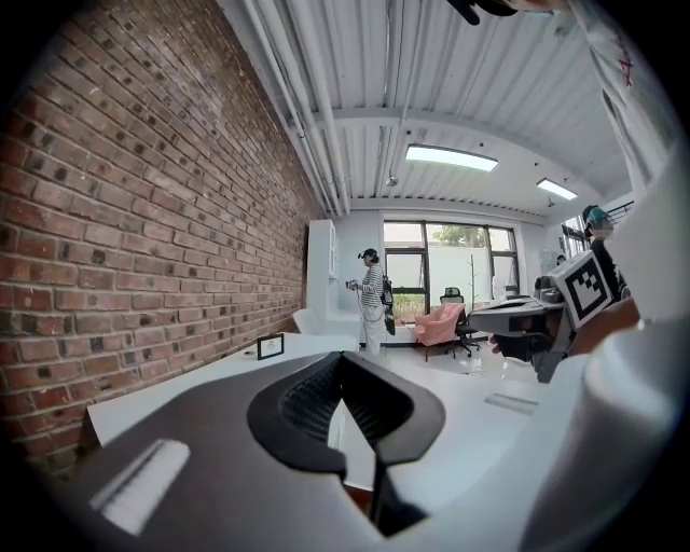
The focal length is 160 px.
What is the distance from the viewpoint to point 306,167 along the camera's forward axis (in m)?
1.76

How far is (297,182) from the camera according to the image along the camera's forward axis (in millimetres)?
1583

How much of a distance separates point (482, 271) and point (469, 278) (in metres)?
0.46

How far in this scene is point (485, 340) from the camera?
2.71 metres

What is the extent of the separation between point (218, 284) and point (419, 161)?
9.151ft

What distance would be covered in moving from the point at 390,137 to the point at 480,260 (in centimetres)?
344.7

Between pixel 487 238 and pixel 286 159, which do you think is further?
pixel 487 238

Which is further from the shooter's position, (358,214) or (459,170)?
(358,214)

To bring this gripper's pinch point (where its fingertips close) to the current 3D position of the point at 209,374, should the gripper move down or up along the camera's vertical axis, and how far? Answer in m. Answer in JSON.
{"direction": "down", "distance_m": 0.340}

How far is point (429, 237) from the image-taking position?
337.0 centimetres

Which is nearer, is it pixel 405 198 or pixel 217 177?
pixel 217 177

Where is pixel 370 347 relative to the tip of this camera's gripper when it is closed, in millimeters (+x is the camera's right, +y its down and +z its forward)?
(338, 870, 1841)

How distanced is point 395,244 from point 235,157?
3206mm

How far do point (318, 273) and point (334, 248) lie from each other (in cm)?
56.5

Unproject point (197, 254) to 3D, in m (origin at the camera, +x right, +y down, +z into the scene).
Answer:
(-0.600, -0.082, 0.546)

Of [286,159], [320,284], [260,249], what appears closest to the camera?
[260,249]

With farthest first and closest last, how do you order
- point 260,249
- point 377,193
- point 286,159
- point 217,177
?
point 377,193 > point 286,159 > point 260,249 > point 217,177

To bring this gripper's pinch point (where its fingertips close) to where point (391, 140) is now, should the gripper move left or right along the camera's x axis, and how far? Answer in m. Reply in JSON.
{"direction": "right", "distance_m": 0.588}

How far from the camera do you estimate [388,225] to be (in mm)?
3452

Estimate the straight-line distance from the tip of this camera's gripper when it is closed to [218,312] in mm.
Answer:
821

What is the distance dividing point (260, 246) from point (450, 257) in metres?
3.75

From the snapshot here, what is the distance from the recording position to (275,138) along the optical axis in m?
1.05

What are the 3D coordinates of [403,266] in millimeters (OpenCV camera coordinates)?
(1296, -168, 3363)

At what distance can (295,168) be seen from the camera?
152.6cm

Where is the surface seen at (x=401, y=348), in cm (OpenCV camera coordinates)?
(108.3, 136.9, 277.7)

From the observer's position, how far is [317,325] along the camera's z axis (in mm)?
1654

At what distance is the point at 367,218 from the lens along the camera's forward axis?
10.472ft
